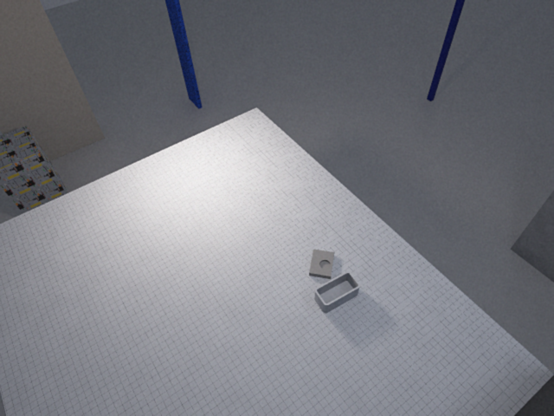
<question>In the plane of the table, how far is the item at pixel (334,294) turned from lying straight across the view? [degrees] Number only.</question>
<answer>29</answer>
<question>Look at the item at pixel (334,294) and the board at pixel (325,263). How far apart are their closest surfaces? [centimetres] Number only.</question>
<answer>2</answer>
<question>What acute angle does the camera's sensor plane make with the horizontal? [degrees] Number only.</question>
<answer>39</answer>
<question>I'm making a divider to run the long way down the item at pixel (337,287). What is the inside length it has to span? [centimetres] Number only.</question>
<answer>10</answer>
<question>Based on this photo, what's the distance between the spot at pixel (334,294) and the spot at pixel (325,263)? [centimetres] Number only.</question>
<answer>9</answer>
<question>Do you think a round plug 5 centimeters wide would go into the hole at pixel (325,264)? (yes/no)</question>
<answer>no</answer>
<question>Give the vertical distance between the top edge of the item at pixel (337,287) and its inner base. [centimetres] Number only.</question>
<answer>4</answer>
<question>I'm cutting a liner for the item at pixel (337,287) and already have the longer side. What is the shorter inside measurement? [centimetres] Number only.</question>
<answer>4</answer>
